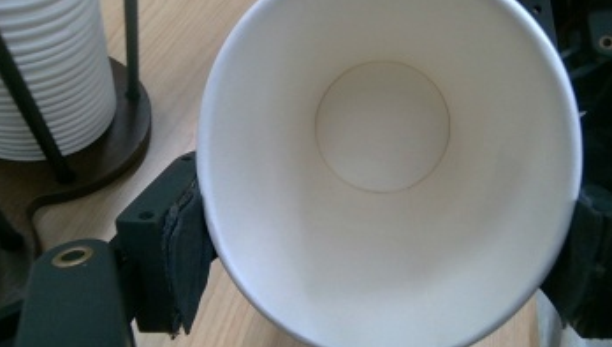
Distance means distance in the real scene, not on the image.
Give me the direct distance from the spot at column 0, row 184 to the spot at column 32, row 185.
1.3 cm.
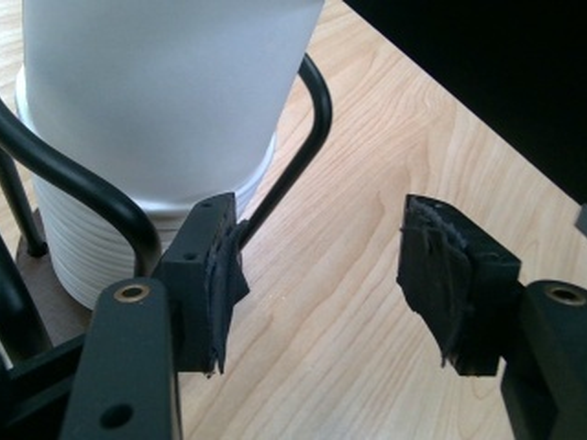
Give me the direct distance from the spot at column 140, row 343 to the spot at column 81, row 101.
5.5 cm.
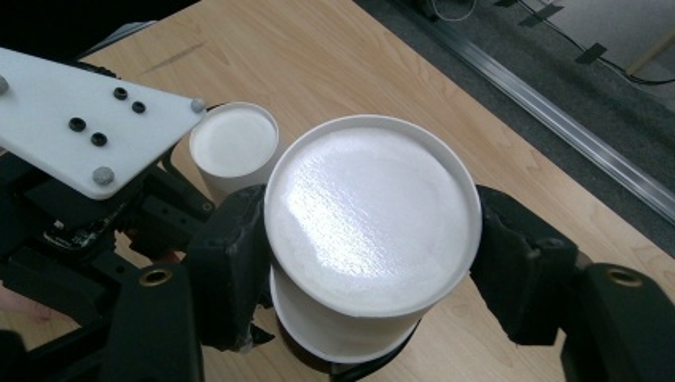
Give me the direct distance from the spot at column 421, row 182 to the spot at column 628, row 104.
156.1 cm.
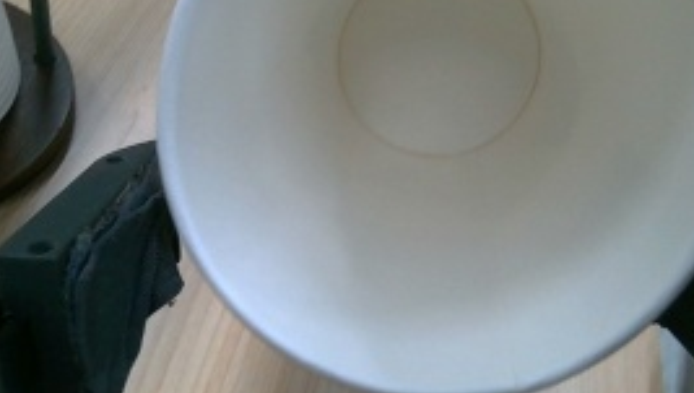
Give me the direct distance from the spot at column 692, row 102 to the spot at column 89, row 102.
22.5 cm.
